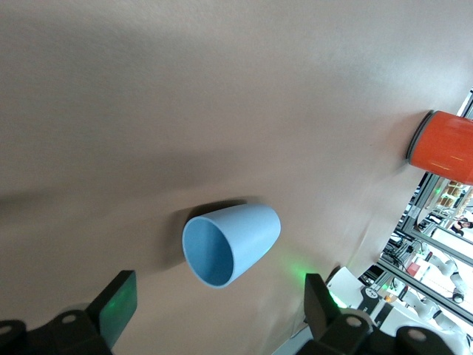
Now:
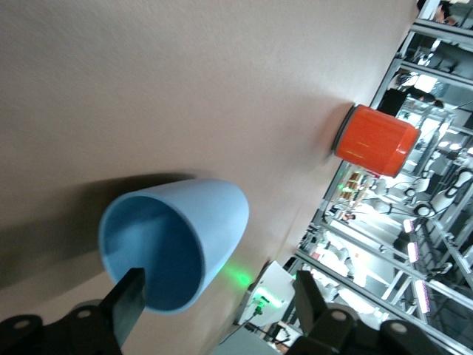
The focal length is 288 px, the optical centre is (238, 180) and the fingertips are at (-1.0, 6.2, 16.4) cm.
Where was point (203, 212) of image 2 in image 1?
[237, 230]
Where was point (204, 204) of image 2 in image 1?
[238, 224]
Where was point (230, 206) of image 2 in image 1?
[259, 225]
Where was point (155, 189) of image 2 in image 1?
[212, 215]
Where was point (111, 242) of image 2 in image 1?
[188, 245]
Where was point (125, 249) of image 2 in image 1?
[197, 249]
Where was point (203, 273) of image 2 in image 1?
[234, 266]
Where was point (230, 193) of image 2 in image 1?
[262, 215]
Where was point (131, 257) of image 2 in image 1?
[201, 254]
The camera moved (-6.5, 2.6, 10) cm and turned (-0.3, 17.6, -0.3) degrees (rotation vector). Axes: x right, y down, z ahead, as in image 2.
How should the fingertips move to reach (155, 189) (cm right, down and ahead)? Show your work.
In image 1: (212, 215)
Lens distortion: small
With the camera's turn undone = (212, 215) rotated by (0.3, -17.6, 0.3) degrees = (117, 216)
Disparity in x = 117 − 155 = -38 px
Pixels from centre = 117 − 238 = -121 px
Depth = (focal length × move right − pixels from centre × move ahead) / disparity = (288 × (-6.5) − (-121) × 10) / (-38) = (-1872 − (-1210)) / (-38) = -662 / (-38) = 17.4 cm
Right of the camera = (x − centre x) × depth / focal length = (155 − 238) × 17.4 / 288 = -5.0 cm
Down from the camera = (y − centre y) × depth / focal length = (189 − 180) × 17.4 / 288 = 0.5 cm
From the fingertips = (right, down, depth) − fingertips = (-5.0, 0.5, 17.4) − (-1.0, 6.2, 16.4) = (-4.0, -5.7, 1.0) cm
Between the fingers? no
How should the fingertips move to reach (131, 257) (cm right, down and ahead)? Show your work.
In image 1: (201, 254)
Lens distortion: small
With the camera's turn undone = (201, 254) rotated by (0.3, -17.6, 0.3) degrees = (104, 259)
Disparity in x = 104 − 131 = -27 px
Pixels from centre = 104 − 238 = -134 px
Depth = (focal length × move right − pixels from centre × move ahead) / disparity = (288 × (-6.5) − (-134) × 10) / (-27) = (-1872 − (-1340)) / (-27) = -532 / (-27) = 19.7 cm
Right of the camera = (x − centre x) × depth / focal length = (131 − 238) × 19.7 / 288 = -7.3 cm
Down from the camera = (y − centre y) × depth / focal length = (257 − 180) × 19.7 / 288 = 5.3 cm
From the fingertips = (right, down, depth) − fingertips = (-7.3, 5.3, 19.7) − (-1.0, 6.2, 16.4) = (-6.3, -0.9, 3.3) cm
Between the fingers? no
